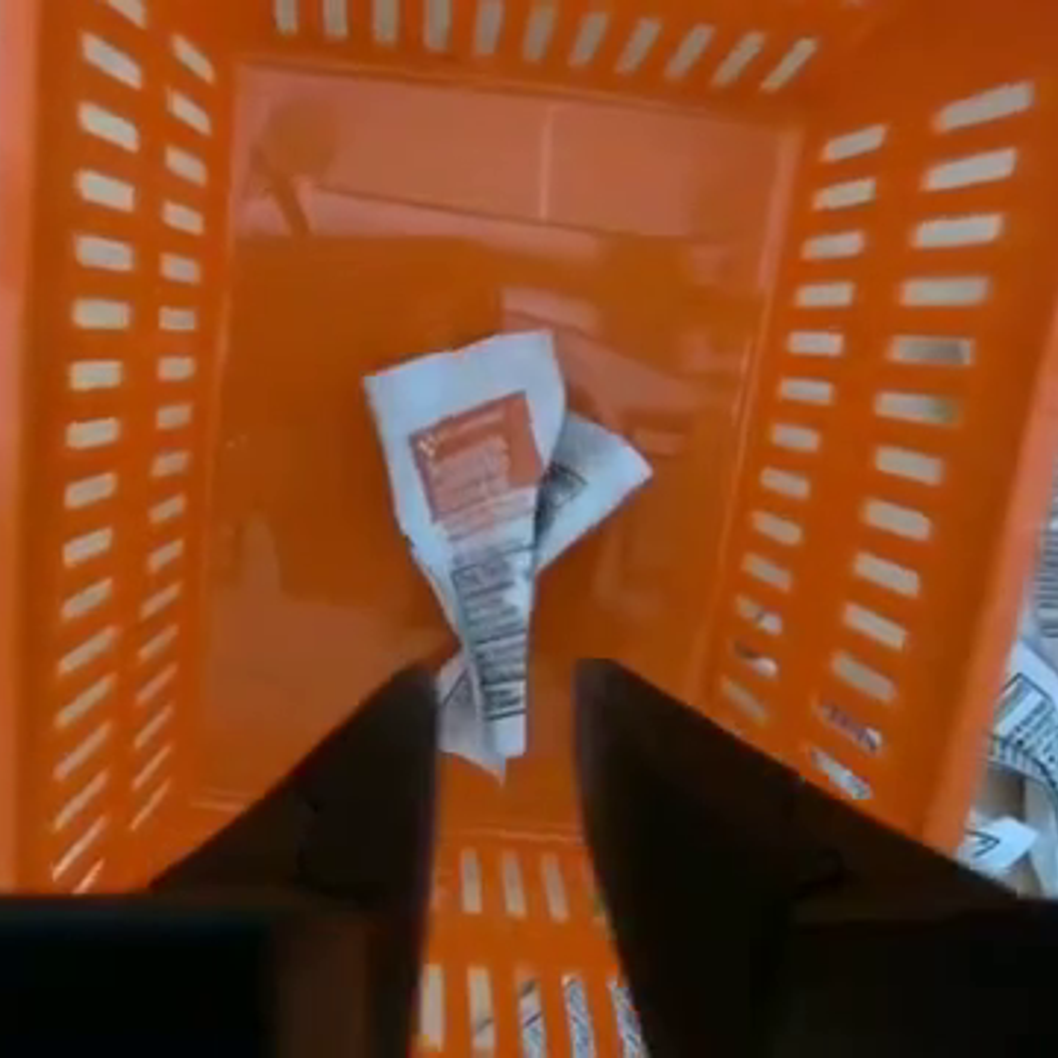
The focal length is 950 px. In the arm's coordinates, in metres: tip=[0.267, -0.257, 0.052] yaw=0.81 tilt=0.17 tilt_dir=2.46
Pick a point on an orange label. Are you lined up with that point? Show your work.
Orange label: pixel (477, 530)
Spot straight below the gripper: (482, 620)
Gap right in the image: about -0.001 m
Gap up in the image: about 0.013 m
Image right, in the arm's axes = (cos(yaw), sin(yaw)) = (cos(0.81), sin(0.81)) = (0.689, 0.724)
Image up, in the arm's axes = (-sin(yaw), cos(yaw)) = (-0.724, 0.689)
Move = gap right * image right + gap up * image up = -0.001 * (0.689, 0.724) + 0.013 * (-0.724, 0.689) = (-0.010, 0.008) m
Goal = tip + move = (0.267, -0.257) + (-0.010, 0.008) = (0.257, -0.249) m
Distance to move = sqrt((-0.010)^2 + 0.008^2) = 0.013 m
Lined up (within 0.02 m)? 0.013 < 0.02, so yes
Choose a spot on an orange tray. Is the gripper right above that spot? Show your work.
Orange tray: pixel (101, 442)
Spot straight below the gripper: (482, 620)
Gap right in the image: about -0.048 m
Gap up in the image: about 0.027 m
Image right, in the arm's axes = (cos(yaw), sin(yaw)) = (cos(0.81), sin(0.81)) = (0.689, 0.724)
Image up, in the arm's axes = (-sin(yaw), cos(yaw)) = (-0.724, 0.689)
Move = gap right * image right + gap up * image up = -0.048 * (0.689, 0.724) + 0.027 * (-0.724, 0.689) = (-0.053, -0.016) m
Goal = tip + move = (0.267, -0.257) + (-0.053, -0.016) = (0.214, -0.273) m
Distance to move = sqrt((-0.053)^2 + (-0.016)^2) = 0.055 m
Lined up (within 0.02 m)? 0.055 >= 0.02, so no
